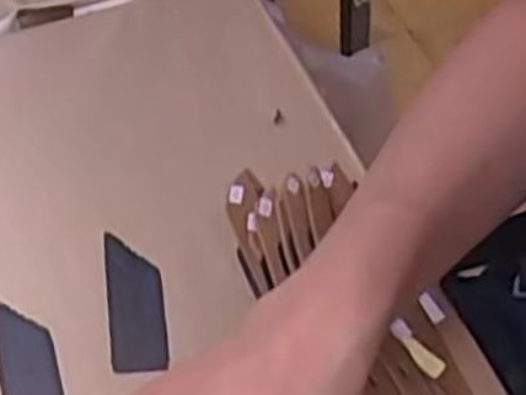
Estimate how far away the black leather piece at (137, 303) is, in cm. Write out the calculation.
Endpoints: (115, 235), (125, 374)
Physical size ~ 5.9 cm
Size in pixels = sqrt((125 - 115)**2 + (374 - 235)**2) = 139 px
Focal length ~ 920 px
Depth = focal length * physical size / size in pixels = 920 * 5.9 / 139 = 39.1 cm
